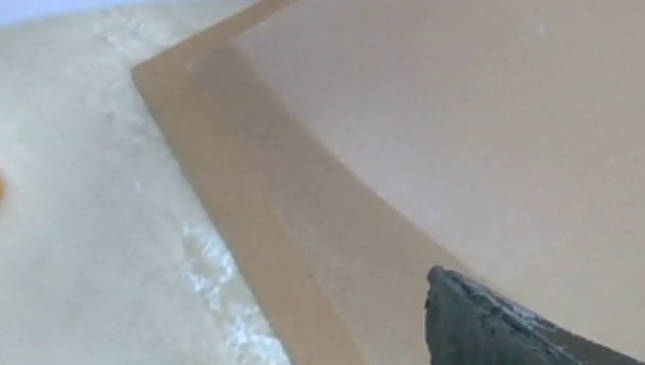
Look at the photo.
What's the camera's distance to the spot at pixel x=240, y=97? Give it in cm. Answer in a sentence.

In this image, the depth of the spot at pixel x=240, y=97 is roughly 37 cm.

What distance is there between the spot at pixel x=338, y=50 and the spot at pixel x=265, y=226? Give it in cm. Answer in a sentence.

distance from the spot at pixel x=338, y=50 to the spot at pixel x=265, y=226 is roughly 9 cm

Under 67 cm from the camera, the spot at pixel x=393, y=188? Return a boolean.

True

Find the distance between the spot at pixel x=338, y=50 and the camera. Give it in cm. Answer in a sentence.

Looking through the camera, the spot at pixel x=338, y=50 is about 39 cm away.

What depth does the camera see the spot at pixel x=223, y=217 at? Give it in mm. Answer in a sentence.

Seen from the camera, the spot at pixel x=223, y=217 lies at a depth of 364 mm.

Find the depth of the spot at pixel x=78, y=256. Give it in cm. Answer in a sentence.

The distance from the camera to the spot at pixel x=78, y=256 is 35 cm.

